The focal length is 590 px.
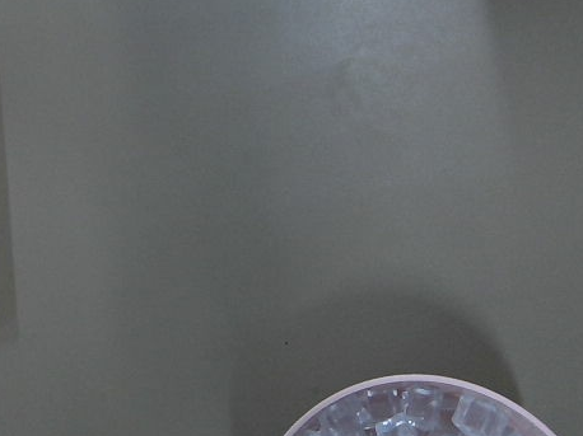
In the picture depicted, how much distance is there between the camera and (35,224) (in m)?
0.469

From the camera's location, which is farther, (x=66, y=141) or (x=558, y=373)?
(x=66, y=141)

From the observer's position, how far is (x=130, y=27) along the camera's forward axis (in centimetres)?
47.6

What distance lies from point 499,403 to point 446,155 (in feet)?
0.606

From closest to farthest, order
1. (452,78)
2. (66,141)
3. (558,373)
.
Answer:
(558,373), (452,78), (66,141)

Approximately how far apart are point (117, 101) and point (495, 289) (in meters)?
0.324

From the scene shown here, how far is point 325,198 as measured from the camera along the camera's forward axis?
1.456 feet

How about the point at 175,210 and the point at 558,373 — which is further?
the point at 175,210

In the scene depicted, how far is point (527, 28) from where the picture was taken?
0.437 metres

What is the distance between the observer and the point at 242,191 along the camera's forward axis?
17.79 inches

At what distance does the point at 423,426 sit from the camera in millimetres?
370

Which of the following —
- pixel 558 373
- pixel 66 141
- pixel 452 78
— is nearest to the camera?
pixel 558 373

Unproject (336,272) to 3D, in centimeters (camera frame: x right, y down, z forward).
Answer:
(3.3, 4.0, 43.8)

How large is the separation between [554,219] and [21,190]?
41.0cm

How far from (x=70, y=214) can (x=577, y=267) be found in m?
0.382

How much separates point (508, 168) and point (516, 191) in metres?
0.018

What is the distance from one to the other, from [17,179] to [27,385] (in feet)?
0.531

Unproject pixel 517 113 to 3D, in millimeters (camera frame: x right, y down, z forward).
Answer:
(167, -77, 432)

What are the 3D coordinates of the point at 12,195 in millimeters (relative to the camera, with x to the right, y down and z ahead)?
(-225, -19, 474)

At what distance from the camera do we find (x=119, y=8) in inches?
18.85

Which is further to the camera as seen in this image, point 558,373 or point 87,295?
point 87,295

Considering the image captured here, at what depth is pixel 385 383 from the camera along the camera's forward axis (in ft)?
1.099

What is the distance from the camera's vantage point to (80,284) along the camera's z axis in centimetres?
46.0
